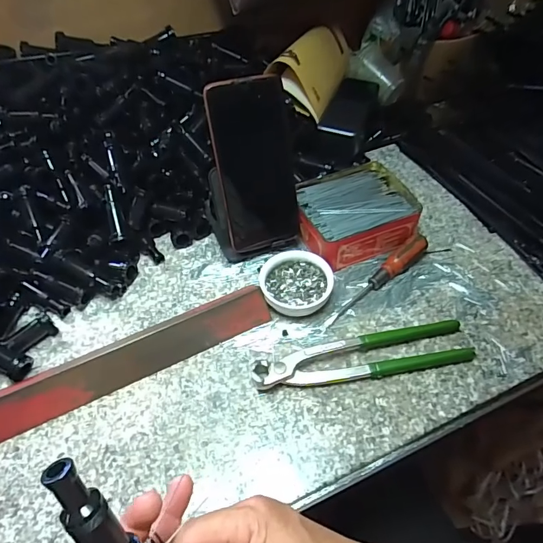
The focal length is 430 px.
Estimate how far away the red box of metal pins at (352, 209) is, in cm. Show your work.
Opposite edges: (300, 236), (416, 198)
Real span parallel to the image plane ≈ 13.8 cm
Span in pixels = √((416 - 300)² + (236 - 198)²) = 122 px
Depth = focal length × real span / span in pixels = 430 × 13.8 / 122 = 48.6 cm
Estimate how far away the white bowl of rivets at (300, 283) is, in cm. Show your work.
Opposite edges: (258, 282), (334, 282)
Real span parallel to the image plane ≈ 7.7 cm
Span in pixels = 334 - 258 = 76 px
Depth = focal length × real span / span in pixels = 430 × 7.7 / 76 = 43.6 cm
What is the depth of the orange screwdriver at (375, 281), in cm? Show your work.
Opposite edges: (321, 328), (426, 238)
Real span parallel to the image plane ≈ 14.2 cm
Span in pixels = √((426 - 321)² + (328 - 238)²) = 138 px
Depth = focal length × real span / span in pixels = 430 × 14.2 / 138 = 44.2 cm
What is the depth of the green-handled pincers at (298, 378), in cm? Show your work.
Opposite edges: (255, 388), (472, 348)
Real span parallel to the image plane ≈ 19.9 cm
Span in pixels = √((472 - 255)² + (388 - 348)²) = 221 px
Depth = focal length × real span / span in pixels = 430 × 19.9 / 221 = 38.7 cm
